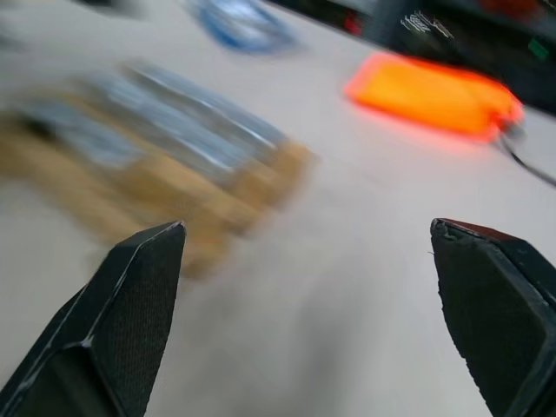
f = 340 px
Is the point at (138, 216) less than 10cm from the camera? No.
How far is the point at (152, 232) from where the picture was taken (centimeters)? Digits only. 8.6
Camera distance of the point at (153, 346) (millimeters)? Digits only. 75
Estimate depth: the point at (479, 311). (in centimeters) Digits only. 7.4
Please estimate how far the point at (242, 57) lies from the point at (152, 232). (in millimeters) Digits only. 429
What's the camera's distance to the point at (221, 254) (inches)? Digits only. 8.1
